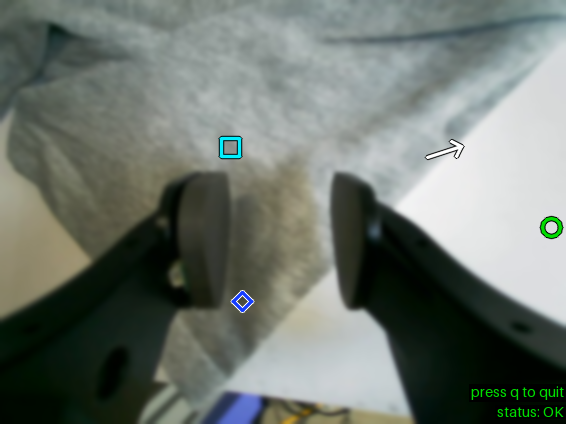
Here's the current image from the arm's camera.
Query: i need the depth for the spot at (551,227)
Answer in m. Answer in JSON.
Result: {"value_m": 0.114}
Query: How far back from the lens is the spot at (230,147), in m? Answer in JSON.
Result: {"value_m": 0.146}
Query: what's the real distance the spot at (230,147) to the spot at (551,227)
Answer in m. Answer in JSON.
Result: {"value_m": 0.127}
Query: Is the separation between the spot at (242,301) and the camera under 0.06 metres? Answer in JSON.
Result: {"value": false}
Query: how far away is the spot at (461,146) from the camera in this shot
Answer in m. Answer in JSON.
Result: {"value_m": 0.121}
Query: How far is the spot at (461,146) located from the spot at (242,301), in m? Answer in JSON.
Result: {"value_m": 0.110}
